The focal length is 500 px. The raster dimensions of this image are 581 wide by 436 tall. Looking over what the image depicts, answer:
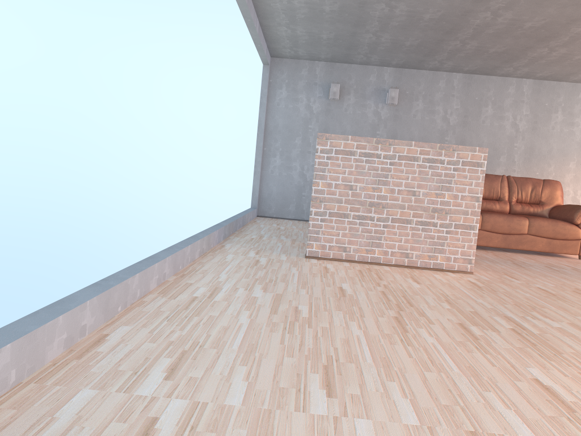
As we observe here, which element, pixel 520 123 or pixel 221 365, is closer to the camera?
pixel 221 365

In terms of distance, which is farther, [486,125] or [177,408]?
[486,125]

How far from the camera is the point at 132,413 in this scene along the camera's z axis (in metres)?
1.36

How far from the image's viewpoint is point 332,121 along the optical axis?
778 cm

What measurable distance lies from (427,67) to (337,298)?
18.3 ft

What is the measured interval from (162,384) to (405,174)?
10.1ft

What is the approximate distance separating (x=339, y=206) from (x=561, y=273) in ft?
7.50

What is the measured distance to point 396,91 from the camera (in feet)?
24.7

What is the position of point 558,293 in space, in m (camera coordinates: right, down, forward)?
(1.97, 0.56, 3.70)

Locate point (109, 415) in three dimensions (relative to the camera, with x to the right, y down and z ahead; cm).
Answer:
(-48, 53, 134)

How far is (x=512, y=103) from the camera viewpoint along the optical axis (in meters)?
7.65

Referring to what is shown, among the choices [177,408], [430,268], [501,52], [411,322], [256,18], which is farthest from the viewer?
[501,52]

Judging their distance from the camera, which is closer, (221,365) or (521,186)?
(221,365)

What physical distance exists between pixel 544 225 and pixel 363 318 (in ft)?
14.5

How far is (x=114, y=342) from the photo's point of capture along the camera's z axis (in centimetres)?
188

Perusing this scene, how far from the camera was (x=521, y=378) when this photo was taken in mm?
1888

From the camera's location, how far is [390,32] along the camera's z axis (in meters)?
5.92

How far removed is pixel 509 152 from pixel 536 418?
6.87 meters

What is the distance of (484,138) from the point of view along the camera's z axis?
7703 millimetres

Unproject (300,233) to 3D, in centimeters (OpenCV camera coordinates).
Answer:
(13, 19, 612)

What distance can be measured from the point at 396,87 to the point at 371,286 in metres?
4.95

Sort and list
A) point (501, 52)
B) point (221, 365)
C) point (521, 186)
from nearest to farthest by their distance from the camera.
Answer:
point (221, 365), point (501, 52), point (521, 186)

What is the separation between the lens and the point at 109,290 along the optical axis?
6.92 feet
